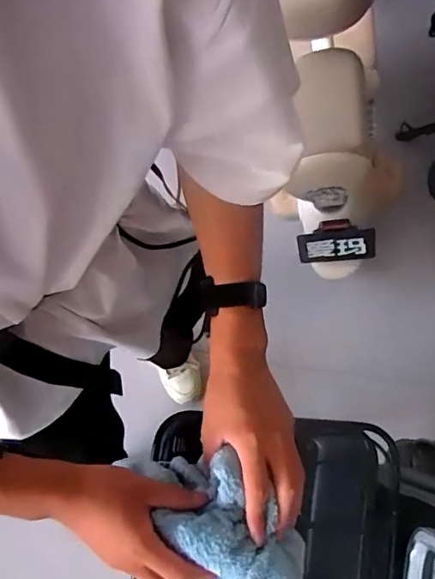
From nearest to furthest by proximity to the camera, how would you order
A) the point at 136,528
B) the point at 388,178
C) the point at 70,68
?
1. the point at 70,68
2. the point at 136,528
3. the point at 388,178

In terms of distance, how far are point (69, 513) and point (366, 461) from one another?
430 millimetres

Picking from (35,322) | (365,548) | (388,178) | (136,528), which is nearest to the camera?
(136,528)

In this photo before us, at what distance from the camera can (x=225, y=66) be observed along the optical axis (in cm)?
29.9

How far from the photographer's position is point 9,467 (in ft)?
1.279

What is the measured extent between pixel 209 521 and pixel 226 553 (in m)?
0.026

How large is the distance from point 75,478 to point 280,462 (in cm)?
16.6

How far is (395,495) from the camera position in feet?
2.069

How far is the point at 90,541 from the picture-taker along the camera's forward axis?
39.8cm

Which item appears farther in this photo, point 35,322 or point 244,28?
point 35,322

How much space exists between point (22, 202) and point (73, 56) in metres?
0.086

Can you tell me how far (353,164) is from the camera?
0.819 metres

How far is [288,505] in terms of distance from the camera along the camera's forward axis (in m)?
0.413

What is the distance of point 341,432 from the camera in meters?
0.715

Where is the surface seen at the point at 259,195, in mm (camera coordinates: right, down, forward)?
(34, -75, 412)

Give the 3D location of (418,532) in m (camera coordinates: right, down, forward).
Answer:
(0.219, 0.265, 0.550)

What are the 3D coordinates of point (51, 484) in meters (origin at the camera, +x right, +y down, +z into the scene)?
(-0.131, 0.154, 0.398)

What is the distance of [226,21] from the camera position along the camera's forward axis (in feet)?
0.899

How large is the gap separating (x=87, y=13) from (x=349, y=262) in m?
1.089

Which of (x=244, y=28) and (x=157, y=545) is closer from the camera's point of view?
(x=244, y=28)

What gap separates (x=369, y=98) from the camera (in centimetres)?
113.8

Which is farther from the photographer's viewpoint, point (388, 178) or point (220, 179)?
point (388, 178)

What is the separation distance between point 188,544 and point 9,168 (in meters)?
0.303
